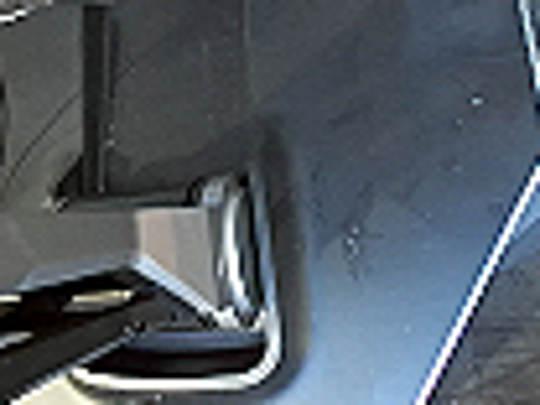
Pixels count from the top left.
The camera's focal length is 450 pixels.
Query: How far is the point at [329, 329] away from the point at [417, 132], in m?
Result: 0.181 m.
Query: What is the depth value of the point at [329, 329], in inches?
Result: 15.3 in.
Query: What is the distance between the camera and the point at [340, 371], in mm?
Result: 385 mm.
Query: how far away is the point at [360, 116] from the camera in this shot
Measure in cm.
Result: 40.2 cm.
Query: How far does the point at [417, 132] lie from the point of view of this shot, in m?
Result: 0.388 m.
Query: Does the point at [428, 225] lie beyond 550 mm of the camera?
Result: No.
